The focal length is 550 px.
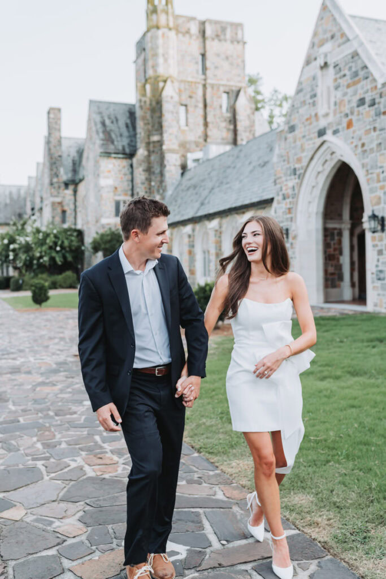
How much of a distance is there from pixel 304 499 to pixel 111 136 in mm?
37130

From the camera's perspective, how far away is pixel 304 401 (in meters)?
6.73

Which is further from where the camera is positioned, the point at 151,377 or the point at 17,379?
the point at 17,379

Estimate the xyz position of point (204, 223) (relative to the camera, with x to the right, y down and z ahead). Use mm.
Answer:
(551, -3208, 26844)

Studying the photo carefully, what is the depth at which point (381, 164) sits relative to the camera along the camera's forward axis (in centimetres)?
1451

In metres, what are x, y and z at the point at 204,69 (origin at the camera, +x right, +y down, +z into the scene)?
(0.80, -14.71, 36.91)

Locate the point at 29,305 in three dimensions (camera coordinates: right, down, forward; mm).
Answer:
(-7379, 728, 24891)

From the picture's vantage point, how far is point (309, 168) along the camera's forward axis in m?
17.4

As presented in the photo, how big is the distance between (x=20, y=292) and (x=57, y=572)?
36.5 metres

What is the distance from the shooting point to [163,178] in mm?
35719

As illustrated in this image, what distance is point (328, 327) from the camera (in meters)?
12.7

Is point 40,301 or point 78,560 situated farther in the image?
point 40,301

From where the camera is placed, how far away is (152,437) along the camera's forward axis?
2.92 meters

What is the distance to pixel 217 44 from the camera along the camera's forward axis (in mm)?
37125

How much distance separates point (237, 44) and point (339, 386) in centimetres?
3536

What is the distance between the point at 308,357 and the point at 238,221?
1949 centimetres

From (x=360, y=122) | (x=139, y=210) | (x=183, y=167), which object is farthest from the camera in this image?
(x=183, y=167)

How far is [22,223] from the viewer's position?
162 ft

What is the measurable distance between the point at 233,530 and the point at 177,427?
1.00m

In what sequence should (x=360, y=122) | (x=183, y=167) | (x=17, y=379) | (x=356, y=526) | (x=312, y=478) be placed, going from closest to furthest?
(x=356, y=526) < (x=312, y=478) < (x=17, y=379) < (x=360, y=122) < (x=183, y=167)

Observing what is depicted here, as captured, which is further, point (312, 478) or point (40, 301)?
point (40, 301)

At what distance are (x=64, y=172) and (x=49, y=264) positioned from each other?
33.7 feet

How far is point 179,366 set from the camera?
10.2 ft
